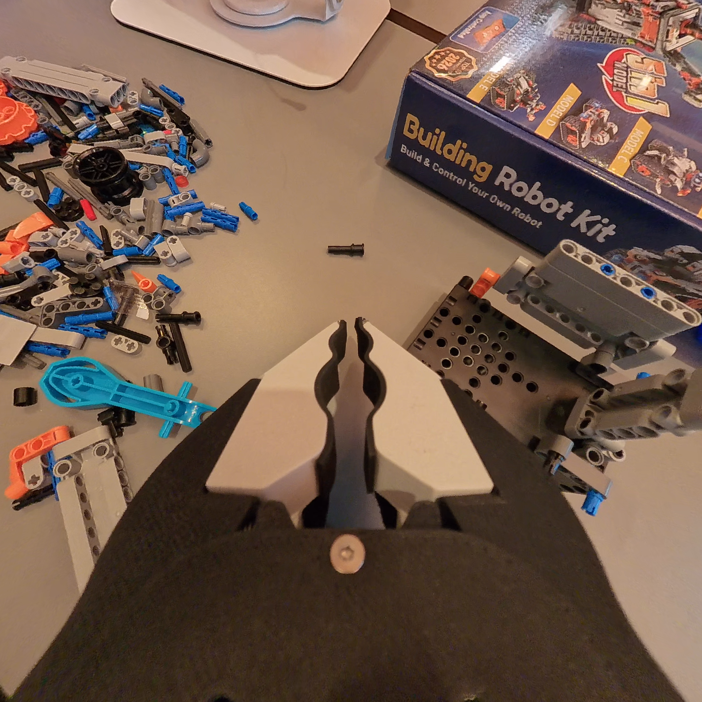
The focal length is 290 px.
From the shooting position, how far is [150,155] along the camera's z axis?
205 mm

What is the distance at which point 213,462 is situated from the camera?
0.225 ft

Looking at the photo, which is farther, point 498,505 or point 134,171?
point 134,171

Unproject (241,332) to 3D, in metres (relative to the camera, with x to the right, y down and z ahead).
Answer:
(-0.065, -0.011, 0.174)

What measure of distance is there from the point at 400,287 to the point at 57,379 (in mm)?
196

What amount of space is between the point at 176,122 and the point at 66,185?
87 mm

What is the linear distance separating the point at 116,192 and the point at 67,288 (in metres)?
0.07

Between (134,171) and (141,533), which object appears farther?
(134,171)

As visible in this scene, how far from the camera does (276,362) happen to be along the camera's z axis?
0.17m

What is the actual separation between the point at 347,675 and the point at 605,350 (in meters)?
0.16

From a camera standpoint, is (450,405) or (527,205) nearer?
(450,405)

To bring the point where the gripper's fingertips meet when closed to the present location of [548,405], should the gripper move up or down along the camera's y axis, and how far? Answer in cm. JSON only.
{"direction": "down", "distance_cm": 4.1}

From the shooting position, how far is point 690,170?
0.507 ft

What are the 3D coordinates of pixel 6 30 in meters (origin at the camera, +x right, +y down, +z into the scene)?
(-0.294, -0.274, 0.252)

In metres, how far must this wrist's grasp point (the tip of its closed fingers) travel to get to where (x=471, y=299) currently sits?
0.07

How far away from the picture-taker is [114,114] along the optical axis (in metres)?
0.21

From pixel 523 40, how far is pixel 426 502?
27.4cm

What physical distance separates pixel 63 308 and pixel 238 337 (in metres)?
0.10

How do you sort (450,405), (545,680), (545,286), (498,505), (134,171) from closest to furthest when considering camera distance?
(545,680)
(498,505)
(450,405)
(545,286)
(134,171)

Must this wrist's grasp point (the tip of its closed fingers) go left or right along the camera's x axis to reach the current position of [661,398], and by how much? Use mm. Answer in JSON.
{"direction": "right", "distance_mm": 114}

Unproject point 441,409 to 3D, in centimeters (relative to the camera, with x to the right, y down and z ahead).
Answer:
(2.6, 1.7, 8.3)

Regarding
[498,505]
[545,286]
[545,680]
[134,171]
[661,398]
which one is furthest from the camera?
[134,171]

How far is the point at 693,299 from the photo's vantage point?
168 millimetres

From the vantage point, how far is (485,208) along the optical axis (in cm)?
20.2

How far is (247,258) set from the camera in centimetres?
19.1

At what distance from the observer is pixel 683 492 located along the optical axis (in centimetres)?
15.6

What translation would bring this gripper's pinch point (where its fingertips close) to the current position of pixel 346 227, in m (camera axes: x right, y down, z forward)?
(-0.004, -0.071, 0.052)
